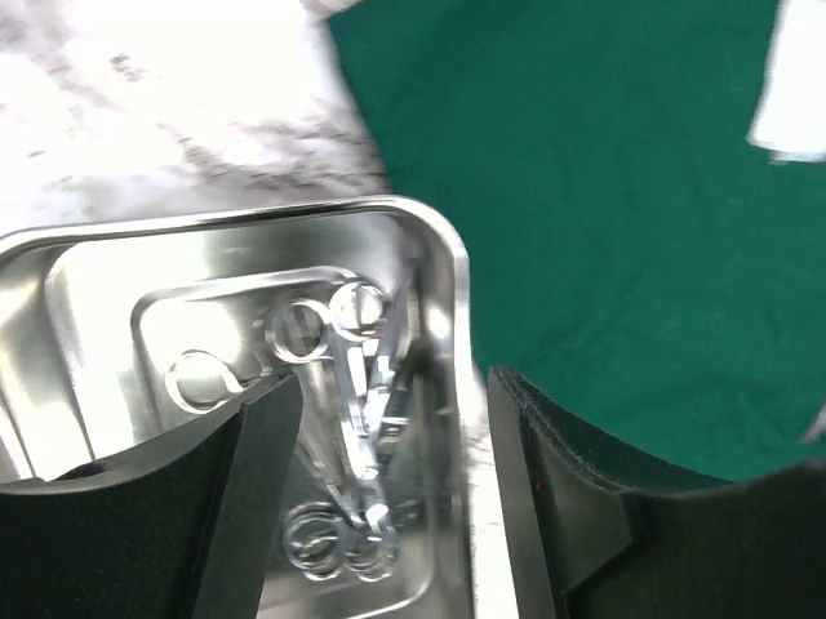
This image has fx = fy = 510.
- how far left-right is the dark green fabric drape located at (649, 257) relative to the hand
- Right by 12.6 centimeters.
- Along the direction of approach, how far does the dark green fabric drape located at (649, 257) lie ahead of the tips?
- 10.4 centimeters.
